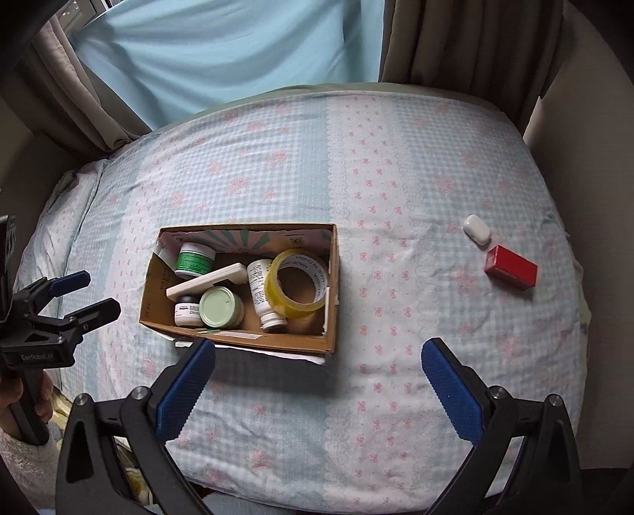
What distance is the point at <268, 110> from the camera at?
54.5 centimetres
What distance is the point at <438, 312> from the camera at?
34.0 centimetres
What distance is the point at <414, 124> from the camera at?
46.7 centimetres
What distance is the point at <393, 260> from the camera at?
38.0 centimetres
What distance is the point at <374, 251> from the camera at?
38.8 centimetres
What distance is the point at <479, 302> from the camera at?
33.2 centimetres
